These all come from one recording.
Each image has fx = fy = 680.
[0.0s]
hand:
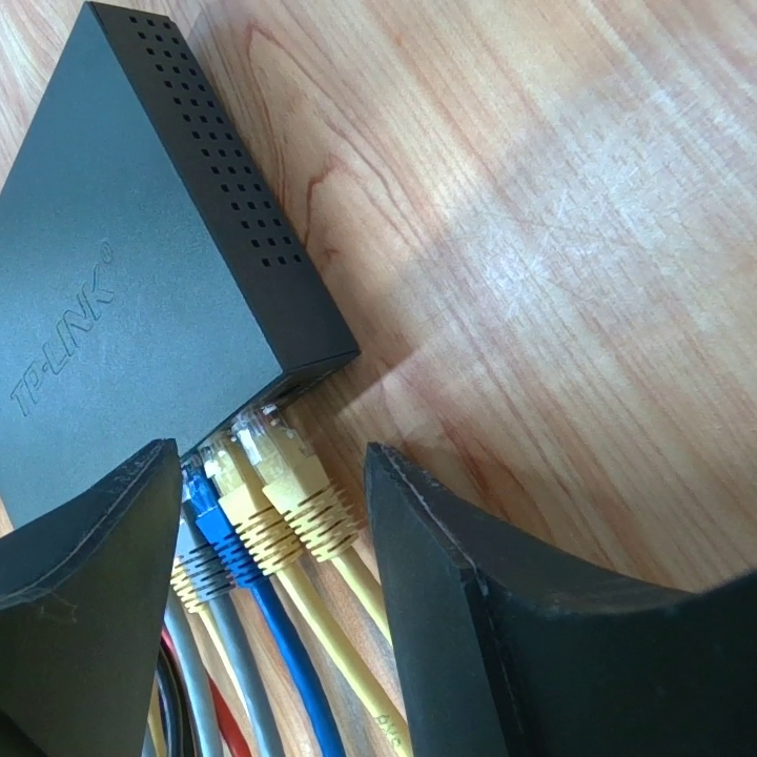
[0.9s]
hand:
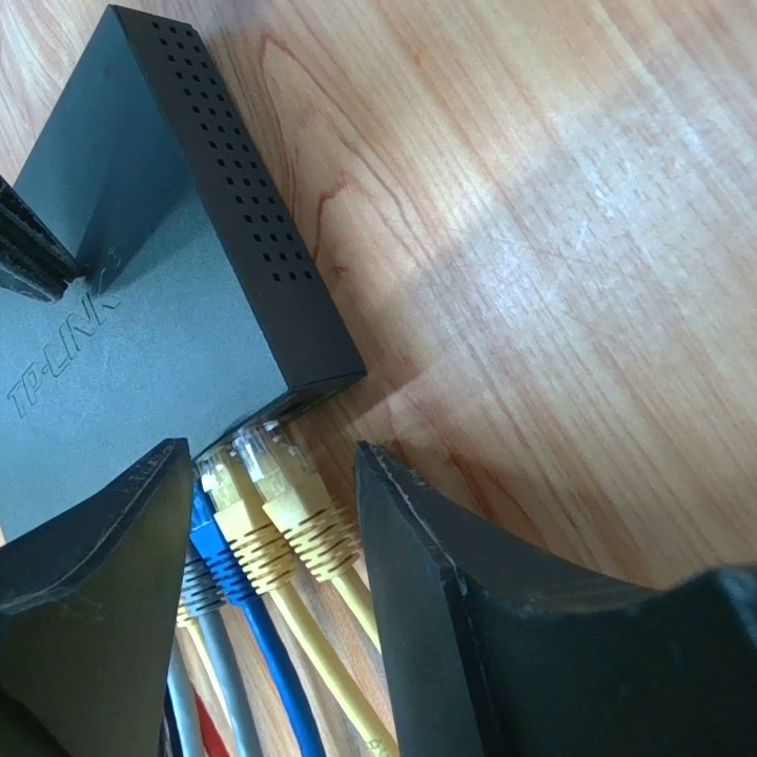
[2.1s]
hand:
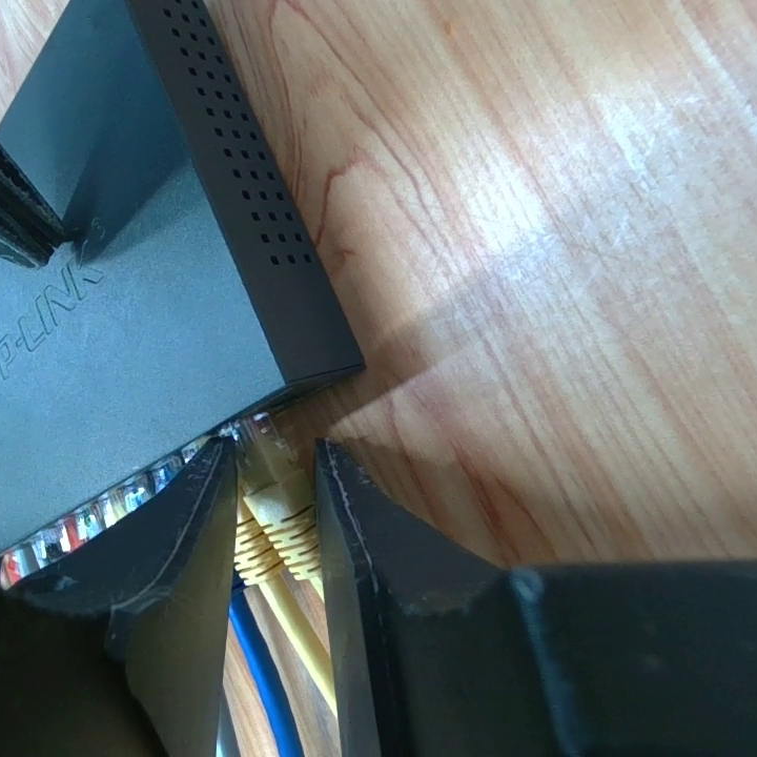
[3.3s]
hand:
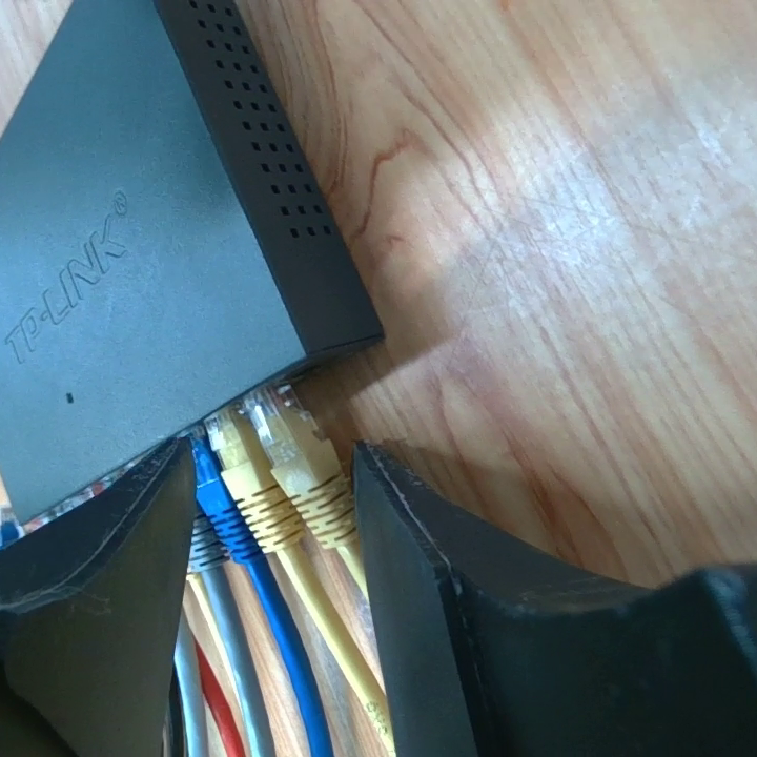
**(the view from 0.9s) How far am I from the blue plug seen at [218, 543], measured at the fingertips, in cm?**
3.4 centimetres.

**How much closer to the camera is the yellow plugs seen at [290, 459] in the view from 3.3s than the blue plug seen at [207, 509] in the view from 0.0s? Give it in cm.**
2.6 centimetres.

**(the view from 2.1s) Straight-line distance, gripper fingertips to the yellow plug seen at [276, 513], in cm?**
1.3 centimetres.

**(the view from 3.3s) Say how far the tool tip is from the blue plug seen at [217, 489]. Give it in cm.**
2.3 centimetres.

